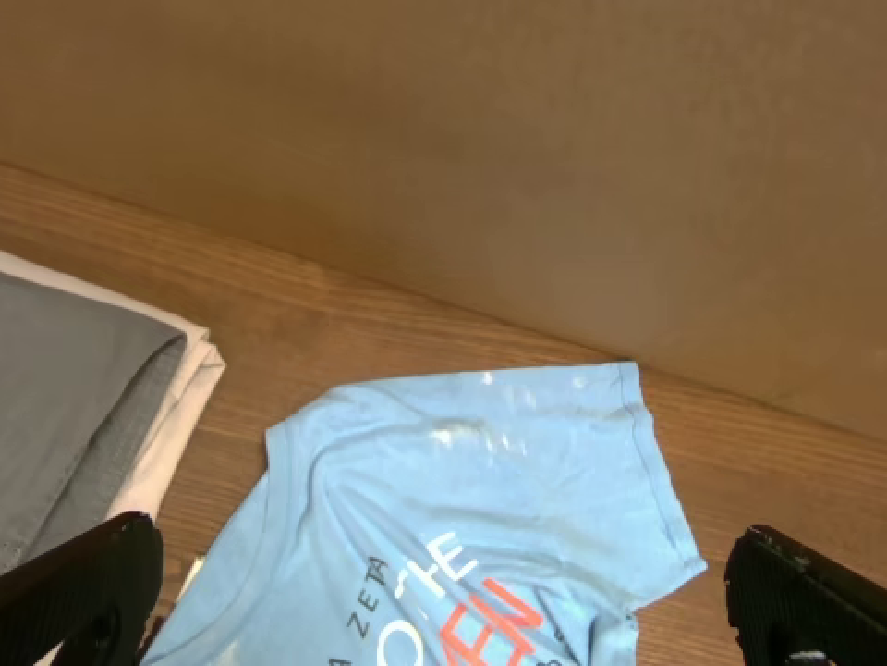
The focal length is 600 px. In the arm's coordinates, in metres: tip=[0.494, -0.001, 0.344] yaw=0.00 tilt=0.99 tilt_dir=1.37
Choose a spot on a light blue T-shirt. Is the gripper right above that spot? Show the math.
Light blue T-shirt: at (457, 533)
Where the gripper would land: (295, 633)
Offset right in the picture ~ 0.110 m
Offset up in the picture ~ 0.069 m
Picture right, in the arm's axes = (cos(yaw), sin(yaw)) = (cos(0.00), sin(0.00)) = (1.000, 0.000)
Picture up, in the arm's axes = (-sin(yaw), cos(yaw)) = (0.000, 1.000)
Move = offset right * picture right + offset up * picture up = 0.110 * (1.000, 0.000) + 0.069 * (0.000, 1.000) = (0.110, 0.069) m
Goal = tip + move = (0.494, -0.001) + (0.110, 0.069) = (0.604, 0.068) m
Distance to move = sqrt(0.110**2 + 0.069**2) = 0.130 m
Lined up (within 0.02 m)? 0.130 >= 0.02, so no
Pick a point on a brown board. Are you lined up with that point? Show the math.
Brown board: at (708, 184)
Where the gripper would land: (295, 633)
Offset right in the picture ~ 0.192 m
Offset up in the picture ~ 0.229 m
Picture right, in the arm's axes = (cos(yaw), sin(yaw)) = (cos(0.00), sin(0.00)) = (1.000, 0.000)
Picture up, in the arm's axes = (-sin(yaw), cos(yaw)) = (0.000, 1.000)
Move = offset right * picture right + offset up * picture up = 0.192 * (1.000, 0.000) + 0.229 * (0.000, 1.000) = (0.192, 0.229) m
Goal = tip + move = (0.494, -0.001) + (0.192, 0.229) = (0.686, 0.228) m
Distance to move = sqrt(0.192**2 + 0.229**2) = 0.299 m
Lined up (within 0.02 m)? 0.299 >= 0.02, so no
